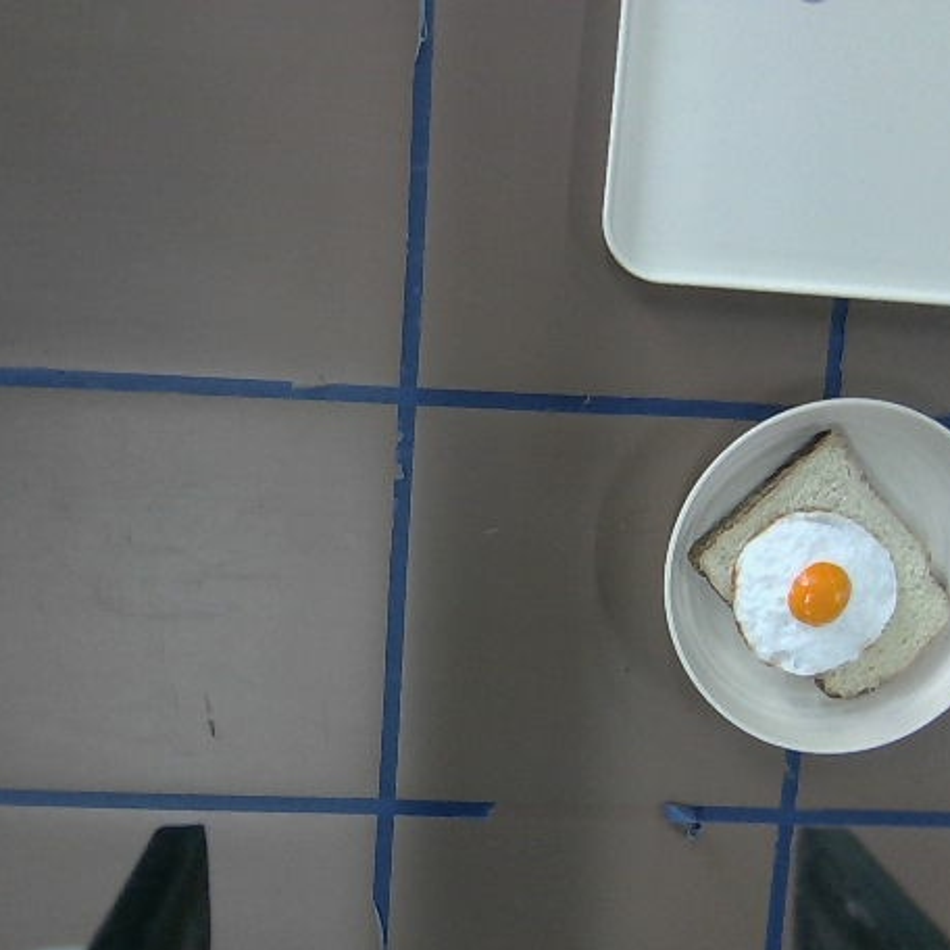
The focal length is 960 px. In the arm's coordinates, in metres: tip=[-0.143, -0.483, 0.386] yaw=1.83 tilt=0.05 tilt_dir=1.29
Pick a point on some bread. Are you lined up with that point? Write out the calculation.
Bread: pixel (823, 478)
Where the gripper would land: (413, 515)
Gap right in the picture ~ 0.227 m
Gap up in the picture ~ 0.021 m
Picture right, in the arm's axes = (cos(yaw), sin(yaw)) = (cos(1.83), sin(1.83)) = (-0.256, 0.967)
Picture up, in the arm's axes = (-sin(yaw), cos(yaw)) = (-0.967, -0.256)
Move = gap right * picture right + gap up * picture up = 0.227 * (-0.256, 0.967) + 0.021 * (-0.967, -0.256) = (-0.078, 0.214) m
Goal = tip + move = (-0.143, -0.483) + (-0.078, 0.214) = (-0.221, -0.269) m
Distance to move = sqrt((-0.078)**2 + 0.214**2) = 0.228 m
Lined up (within 0.02 m)? 0.228 >= 0.02, so no
